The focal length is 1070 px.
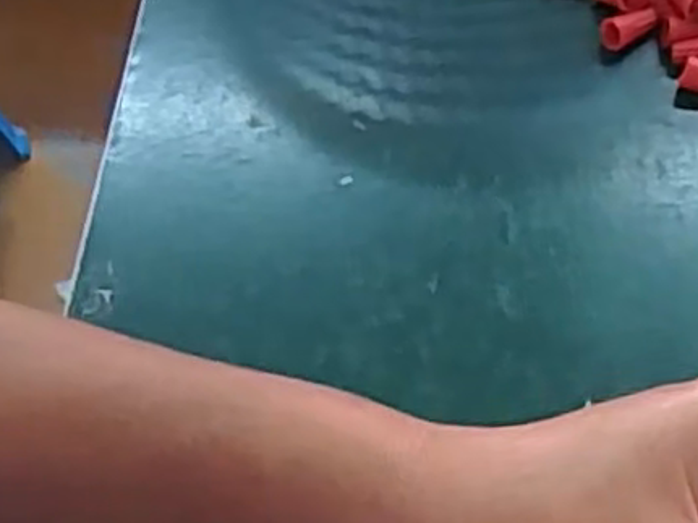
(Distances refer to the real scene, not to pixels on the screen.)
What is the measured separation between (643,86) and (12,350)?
9.69 inches

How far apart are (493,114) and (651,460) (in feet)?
0.676

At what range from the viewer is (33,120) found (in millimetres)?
1753

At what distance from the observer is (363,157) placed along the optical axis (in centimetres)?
38.7

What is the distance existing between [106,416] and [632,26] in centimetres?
25.6

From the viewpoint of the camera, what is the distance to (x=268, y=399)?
0.248 m

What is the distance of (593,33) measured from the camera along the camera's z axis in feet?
1.370

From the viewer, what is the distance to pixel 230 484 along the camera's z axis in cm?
24.5

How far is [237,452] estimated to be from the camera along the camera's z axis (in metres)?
0.243

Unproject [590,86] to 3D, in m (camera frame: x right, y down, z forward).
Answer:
(0.092, -0.066, 0.401)

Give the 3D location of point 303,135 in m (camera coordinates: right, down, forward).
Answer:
(-0.016, -0.047, 0.396)

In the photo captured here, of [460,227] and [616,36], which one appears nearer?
[460,227]

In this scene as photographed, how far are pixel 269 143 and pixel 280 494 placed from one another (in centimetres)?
18.5

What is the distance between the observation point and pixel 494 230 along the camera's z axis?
0.360 meters

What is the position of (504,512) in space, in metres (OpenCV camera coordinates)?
(0.031, 0.050, 0.212)

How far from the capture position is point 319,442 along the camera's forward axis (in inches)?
9.30

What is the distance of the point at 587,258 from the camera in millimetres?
355

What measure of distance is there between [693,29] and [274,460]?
0.251 meters

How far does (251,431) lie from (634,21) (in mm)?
246
